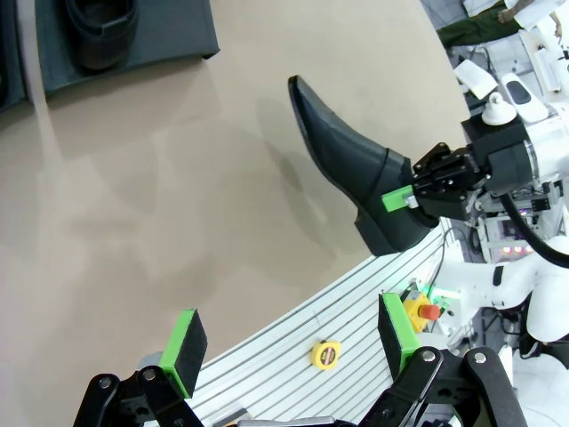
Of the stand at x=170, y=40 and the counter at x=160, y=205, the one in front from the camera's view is the stand.
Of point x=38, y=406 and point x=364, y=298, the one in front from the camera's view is point x=38, y=406.
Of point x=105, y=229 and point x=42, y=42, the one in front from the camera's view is point x=42, y=42.
